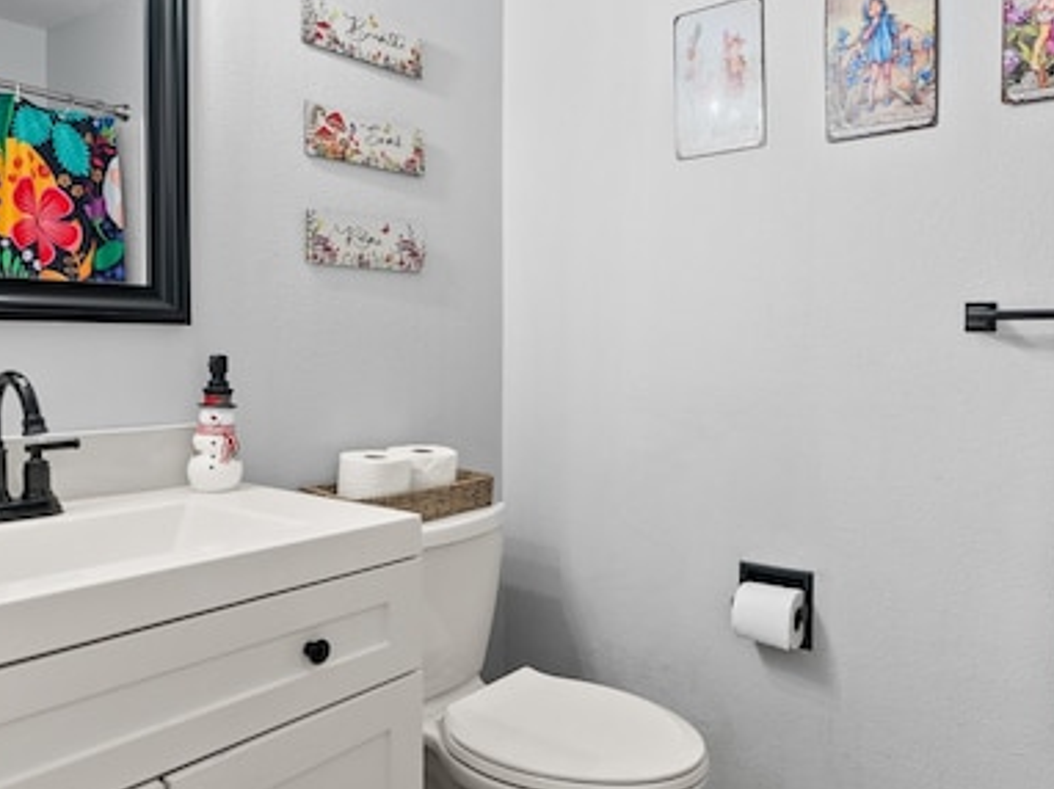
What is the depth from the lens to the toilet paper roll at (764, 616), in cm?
172.2
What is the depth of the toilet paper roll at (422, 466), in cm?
176.7
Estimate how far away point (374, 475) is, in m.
1.684
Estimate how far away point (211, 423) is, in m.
1.499
